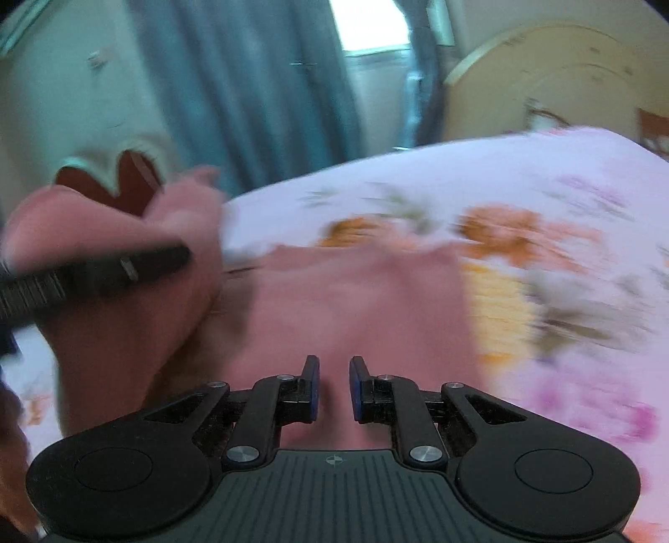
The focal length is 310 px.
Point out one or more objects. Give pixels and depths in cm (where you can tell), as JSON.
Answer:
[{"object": "cream round board", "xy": [556, 79], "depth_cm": 89.6}, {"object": "bright window", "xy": [368, 25]}, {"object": "red headboard", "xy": [125, 179], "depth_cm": 134.2}, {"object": "pink knit sweater", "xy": [356, 301], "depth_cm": 24.8}, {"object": "floral bed sheet", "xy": [564, 176], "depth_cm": 33.2}]

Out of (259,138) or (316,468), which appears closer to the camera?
(316,468)

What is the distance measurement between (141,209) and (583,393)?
183.6 cm

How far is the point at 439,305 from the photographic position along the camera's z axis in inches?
9.02

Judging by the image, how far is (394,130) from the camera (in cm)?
122.1

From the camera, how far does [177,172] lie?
136.4 centimetres

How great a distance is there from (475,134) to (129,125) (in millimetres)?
1682

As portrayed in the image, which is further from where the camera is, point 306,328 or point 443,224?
point 443,224

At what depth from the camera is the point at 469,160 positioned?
42.2 cm

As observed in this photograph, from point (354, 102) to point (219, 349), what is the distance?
45.27 inches

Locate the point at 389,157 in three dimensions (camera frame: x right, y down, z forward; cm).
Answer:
(9.7, -22.1, 48.9)

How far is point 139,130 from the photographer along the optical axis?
1225 mm

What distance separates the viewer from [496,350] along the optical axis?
193 mm

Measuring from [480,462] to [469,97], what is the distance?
4.668ft

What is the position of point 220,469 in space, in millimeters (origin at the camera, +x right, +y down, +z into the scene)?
(-23, 37, 54)

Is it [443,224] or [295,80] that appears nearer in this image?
[443,224]

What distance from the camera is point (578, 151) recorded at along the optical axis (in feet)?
1.23

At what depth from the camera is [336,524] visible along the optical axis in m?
0.04
